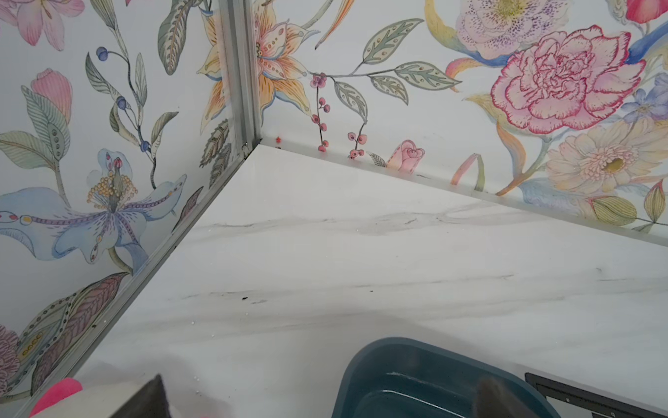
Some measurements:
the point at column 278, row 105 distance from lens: 56 centimeters
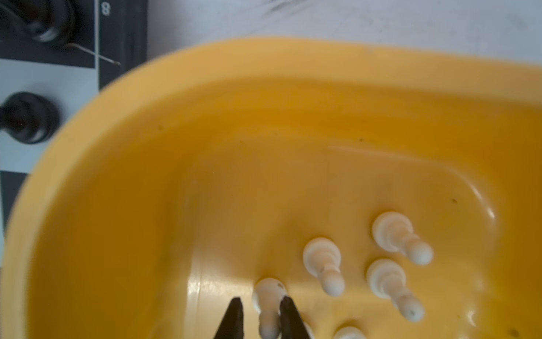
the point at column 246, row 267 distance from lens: 11 centimeters
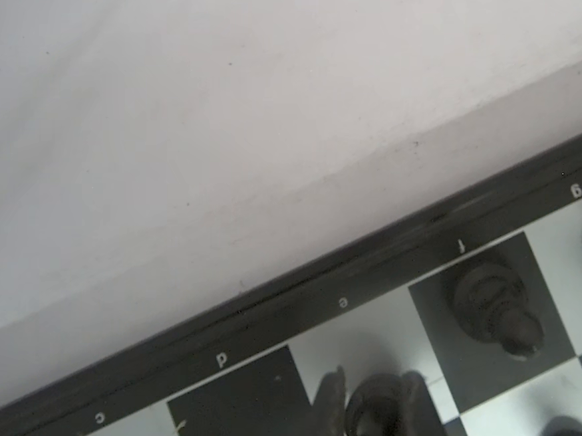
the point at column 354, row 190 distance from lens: 14 centimeters
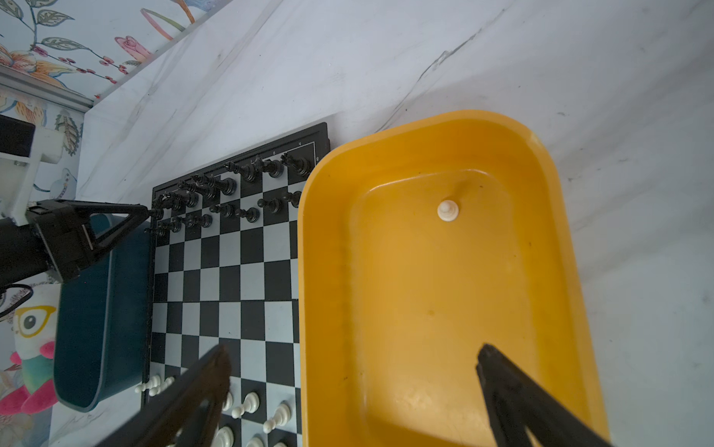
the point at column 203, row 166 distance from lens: 37 centimeters
